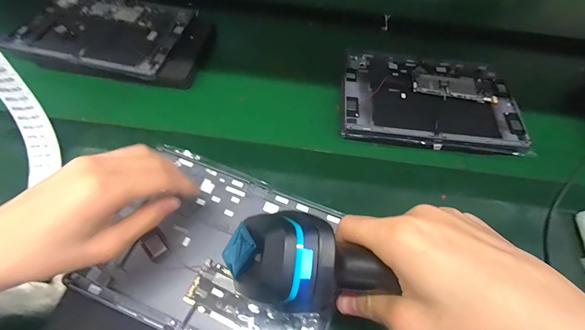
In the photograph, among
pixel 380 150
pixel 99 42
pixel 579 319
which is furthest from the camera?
pixel 99 42

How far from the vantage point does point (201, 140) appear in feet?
1.317

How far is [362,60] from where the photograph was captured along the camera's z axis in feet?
1.575

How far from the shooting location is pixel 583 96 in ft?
1.527

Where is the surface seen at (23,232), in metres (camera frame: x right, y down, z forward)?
(-0.177, 0.045, 0.198)

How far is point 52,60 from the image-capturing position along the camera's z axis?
451 millimetres

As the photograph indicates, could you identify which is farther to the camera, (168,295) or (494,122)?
(494,122)

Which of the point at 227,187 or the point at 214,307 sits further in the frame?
the point at 227,187

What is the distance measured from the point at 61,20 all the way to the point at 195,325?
0.533 metres

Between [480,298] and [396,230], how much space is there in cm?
5.0

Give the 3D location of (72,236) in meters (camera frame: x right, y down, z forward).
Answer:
(-0.151, 0.049, 0.205)

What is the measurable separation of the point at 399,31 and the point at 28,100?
570mm

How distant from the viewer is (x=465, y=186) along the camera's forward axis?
0.390 meters

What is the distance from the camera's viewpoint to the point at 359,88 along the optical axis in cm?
44.6

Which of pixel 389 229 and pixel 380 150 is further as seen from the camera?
pixel 380 150

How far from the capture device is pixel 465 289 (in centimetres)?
15.0

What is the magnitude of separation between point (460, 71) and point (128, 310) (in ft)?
1.778

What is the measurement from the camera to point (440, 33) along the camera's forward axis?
56.3 cm

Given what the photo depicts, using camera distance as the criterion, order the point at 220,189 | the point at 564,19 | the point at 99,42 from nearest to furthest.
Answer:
the point at 220,189
the point at 99,42
the point at 564,19

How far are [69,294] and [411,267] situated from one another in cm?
31.3

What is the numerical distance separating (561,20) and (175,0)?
78.5 cm

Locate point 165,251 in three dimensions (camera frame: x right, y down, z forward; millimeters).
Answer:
(-133, 90, 313)

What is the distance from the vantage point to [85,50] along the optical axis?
464 mm
